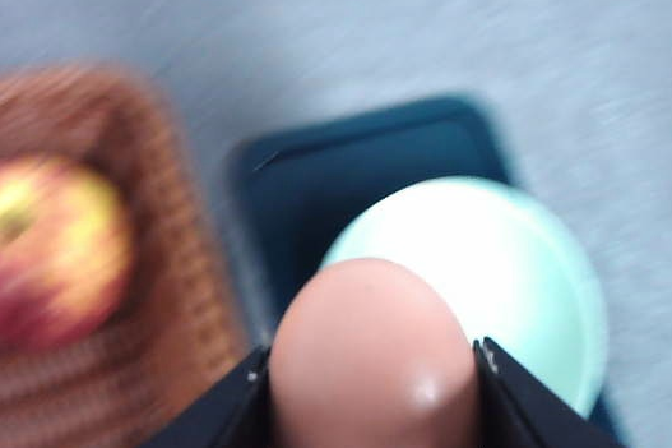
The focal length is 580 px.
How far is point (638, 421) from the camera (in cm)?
33.9
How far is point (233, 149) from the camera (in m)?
0.326
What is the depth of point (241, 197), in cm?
31.5
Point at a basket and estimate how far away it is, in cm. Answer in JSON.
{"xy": [51, 418], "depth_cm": 25.7}
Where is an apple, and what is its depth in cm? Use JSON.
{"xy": [46, 230], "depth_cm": 21.5}
